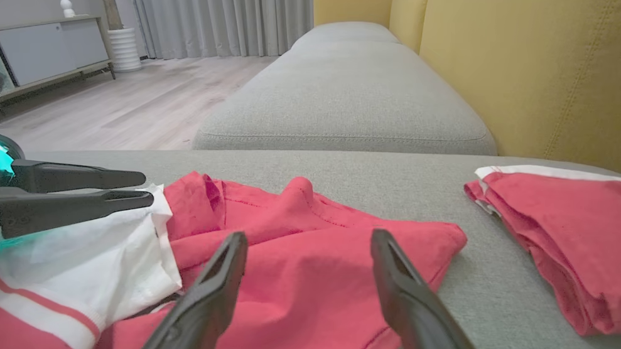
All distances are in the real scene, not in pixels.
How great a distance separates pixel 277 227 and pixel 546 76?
48.3cm

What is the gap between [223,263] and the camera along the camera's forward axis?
0.292 feet

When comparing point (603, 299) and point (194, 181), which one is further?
point (194, 181)

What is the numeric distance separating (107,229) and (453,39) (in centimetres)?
100.3

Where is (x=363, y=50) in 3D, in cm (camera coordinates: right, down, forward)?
(17.7, -41.0, 109.4)

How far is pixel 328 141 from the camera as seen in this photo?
52.7cm

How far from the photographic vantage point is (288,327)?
0.143 metres

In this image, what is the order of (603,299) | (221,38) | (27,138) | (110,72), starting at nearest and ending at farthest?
(603,299)
(27,138)
(110,72)
(221,38)

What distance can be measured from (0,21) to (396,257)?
10.219ft

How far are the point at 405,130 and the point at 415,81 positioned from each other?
0.265m

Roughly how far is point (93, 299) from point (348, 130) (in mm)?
445

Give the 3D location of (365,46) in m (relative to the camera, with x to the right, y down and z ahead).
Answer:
(0.196, -0.457, 1.186)

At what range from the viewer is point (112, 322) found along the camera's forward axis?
0.469 ft

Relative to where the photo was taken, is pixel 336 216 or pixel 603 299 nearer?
pixel 603 299

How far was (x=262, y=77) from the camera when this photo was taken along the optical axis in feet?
2.726

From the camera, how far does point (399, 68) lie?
0.838 meters

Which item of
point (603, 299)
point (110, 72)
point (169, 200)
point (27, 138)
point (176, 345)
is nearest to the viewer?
point (176, 345)

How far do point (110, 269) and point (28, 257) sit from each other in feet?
0.167

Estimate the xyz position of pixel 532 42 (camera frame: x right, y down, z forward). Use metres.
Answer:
(0.343, -0.204, 0.502)

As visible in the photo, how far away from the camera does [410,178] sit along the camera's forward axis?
0.990 ft

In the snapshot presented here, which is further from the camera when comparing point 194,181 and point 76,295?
point 194,181

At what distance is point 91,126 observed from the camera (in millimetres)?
1670

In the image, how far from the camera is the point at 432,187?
11.16 inches
